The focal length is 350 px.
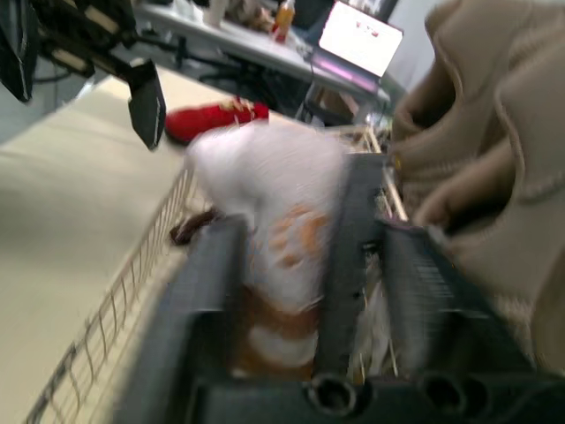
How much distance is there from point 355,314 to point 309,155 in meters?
0.047

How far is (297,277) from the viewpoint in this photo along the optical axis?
94 mm

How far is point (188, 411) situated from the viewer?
0.059m

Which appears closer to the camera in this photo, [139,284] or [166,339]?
[166,339]

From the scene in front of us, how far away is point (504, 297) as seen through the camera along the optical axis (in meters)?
0.109

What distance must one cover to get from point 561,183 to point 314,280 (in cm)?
7.3

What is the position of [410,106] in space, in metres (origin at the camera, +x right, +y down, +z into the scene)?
(0.081, -0.066, 0.217)

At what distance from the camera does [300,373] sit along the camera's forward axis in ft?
0.312

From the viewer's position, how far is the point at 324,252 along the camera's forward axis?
9.4 centimetres

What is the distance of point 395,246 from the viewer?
90 millimetres

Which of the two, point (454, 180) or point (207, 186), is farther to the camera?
point (454, 180)

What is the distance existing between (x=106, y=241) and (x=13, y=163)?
13.9 cm

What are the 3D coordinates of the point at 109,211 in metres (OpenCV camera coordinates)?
(-0.175, 0.001, 0.348)

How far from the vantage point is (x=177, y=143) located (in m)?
0.490

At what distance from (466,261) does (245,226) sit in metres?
0.084

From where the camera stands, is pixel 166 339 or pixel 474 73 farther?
pixel 474 73

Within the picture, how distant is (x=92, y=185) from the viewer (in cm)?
36.7

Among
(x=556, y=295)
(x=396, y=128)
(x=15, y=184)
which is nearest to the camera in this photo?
(x=556, y=295)

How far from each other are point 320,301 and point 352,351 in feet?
0.053

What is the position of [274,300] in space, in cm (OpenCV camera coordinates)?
(-0.2, 2.5, 9.6)

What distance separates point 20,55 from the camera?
0.160 metres

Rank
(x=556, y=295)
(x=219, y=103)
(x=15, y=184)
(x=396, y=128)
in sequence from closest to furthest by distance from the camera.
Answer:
(x=556, y=295), (x=396, y=128), (x=15, y=184), (x=219, y=103)
